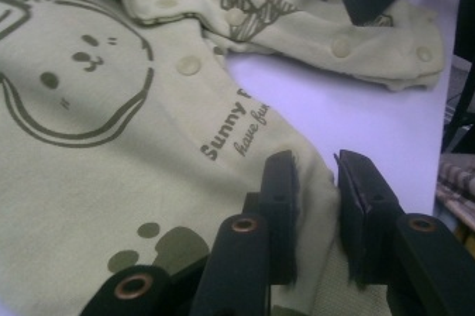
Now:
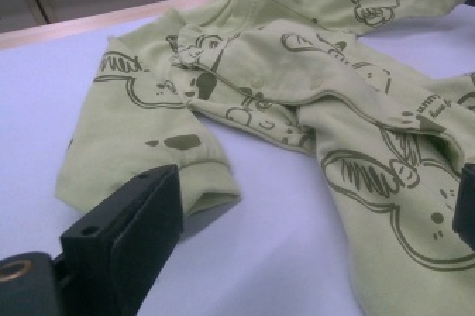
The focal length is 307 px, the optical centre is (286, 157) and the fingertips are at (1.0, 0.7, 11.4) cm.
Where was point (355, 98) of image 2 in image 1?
out of view
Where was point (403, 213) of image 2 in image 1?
[15, 84]
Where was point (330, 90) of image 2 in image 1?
out of view
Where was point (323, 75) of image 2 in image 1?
out of view
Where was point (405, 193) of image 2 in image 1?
out of view
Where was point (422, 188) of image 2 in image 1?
[32, 31]
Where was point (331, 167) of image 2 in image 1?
out of view
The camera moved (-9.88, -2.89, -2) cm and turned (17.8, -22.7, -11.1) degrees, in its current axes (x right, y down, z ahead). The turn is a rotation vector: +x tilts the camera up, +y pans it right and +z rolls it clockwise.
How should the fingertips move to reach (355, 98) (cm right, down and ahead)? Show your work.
Match in image 1: out of view, so can't triangulate
Depth by eye ≈ 17.1 cm
Right of the camera = (x - centre x) * depth / focal length = (355 - 286) * 17.1 / 307 = 3.8 cm
Down from the camera = (y - centre y) * depth / focal length = (98 - 157) * 17.1 / 307 = -3.3 cm
Offset = (right, down, depth) - fingertips = (3.8, -3.3, 17.1) - (1.0, 0.7, 11.4) = (2.8, -4.0, 5.7) cm
Between the fingers? no
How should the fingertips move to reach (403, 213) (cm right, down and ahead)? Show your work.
Match in image 1: (15, 84)
Lens distortion: small
With the camera's turn undone = (15, 84) rotated by (-17.8, 22.7, 11.1) degrees = (193, 157)
Parallax in x = 193 - 403 = -210 px
Pixels from centre = 193 - 286 = -93 px
Depth = (focal length * move right - pixels from centre * move ahead) / parallax = (307 * (-9.88) - (-93) * (-2)) / (-210) = (-3033.16 - 186) / (-210) = -3219.16 / (-210) = 15.3 cm
Right of the camera = (x - centre x) * depth / focal length = (403 - 286) * 15.3 / 307 = 5.8 cm
Down from the camera = (y - centre y) * depth / focal length = (213 - 157) * 15.3 / 307 = 2.8 cm
Offset = (right, down, depth) - fingertips = (5.8, 2.8, 15.3) - (1.0, 0.7, 11.4) = (4.8, 2.1, 3.9) cm
Between the fingers? no
